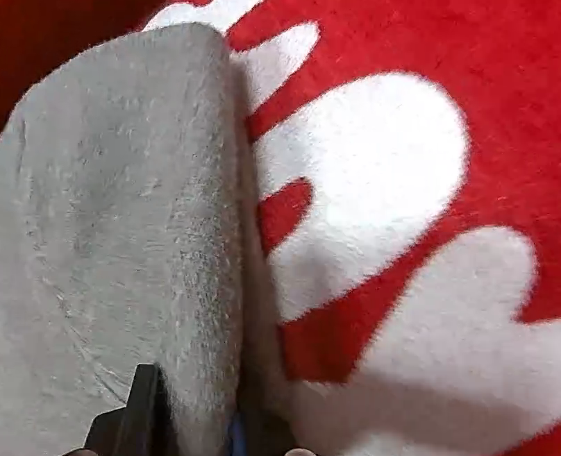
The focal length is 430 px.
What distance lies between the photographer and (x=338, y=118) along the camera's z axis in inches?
5.91

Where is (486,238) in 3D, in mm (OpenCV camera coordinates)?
(64, 2, 121)

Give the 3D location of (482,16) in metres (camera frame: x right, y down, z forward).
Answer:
(0.079, -0.079, 0.134)

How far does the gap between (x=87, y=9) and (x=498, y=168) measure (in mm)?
200

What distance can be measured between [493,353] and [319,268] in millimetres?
63

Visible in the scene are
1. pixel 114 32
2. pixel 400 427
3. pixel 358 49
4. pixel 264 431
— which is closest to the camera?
pixel 264 431

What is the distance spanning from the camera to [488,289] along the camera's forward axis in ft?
0.39

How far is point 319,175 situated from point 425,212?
0.04m

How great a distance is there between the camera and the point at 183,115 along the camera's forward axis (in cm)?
13.6

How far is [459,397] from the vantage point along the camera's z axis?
0.370 feet

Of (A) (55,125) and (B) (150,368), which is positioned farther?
(A) (55,125)

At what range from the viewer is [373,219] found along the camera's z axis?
13.8 cm

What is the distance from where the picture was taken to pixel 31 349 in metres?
0.14

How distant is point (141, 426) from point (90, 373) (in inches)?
2.28

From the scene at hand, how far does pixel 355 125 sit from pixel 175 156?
2.49 inches

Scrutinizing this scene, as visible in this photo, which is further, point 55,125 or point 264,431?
point 55,125

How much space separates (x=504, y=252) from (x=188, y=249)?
9.4 centimetres

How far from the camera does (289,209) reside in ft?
0.49

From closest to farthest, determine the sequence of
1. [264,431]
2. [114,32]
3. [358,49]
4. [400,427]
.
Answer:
[264,431], [400,427], [358,49], [114,32]

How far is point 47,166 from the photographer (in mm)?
162

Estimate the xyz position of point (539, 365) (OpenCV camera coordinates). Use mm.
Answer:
(79, 37, 105)

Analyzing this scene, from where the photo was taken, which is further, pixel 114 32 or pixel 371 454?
pixel 114 32

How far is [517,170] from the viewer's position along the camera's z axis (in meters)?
0.12
